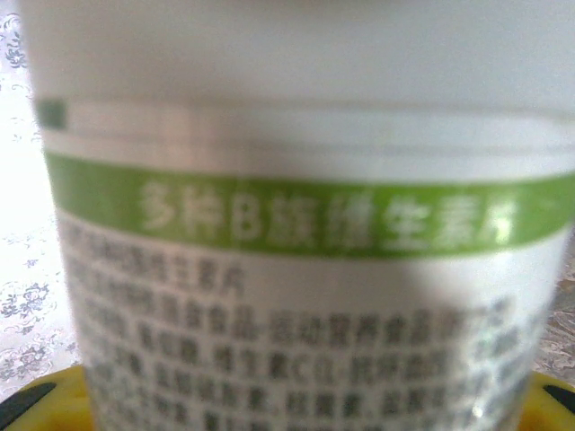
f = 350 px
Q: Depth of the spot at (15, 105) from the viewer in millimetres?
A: 319
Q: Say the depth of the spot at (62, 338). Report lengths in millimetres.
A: 427
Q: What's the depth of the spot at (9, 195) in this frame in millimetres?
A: 343
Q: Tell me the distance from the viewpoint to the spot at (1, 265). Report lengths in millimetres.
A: 362
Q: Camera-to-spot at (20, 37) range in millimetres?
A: 304
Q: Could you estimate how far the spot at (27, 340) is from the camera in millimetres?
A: 405
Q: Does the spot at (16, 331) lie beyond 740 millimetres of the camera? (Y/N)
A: N
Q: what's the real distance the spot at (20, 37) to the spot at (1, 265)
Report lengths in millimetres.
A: 225
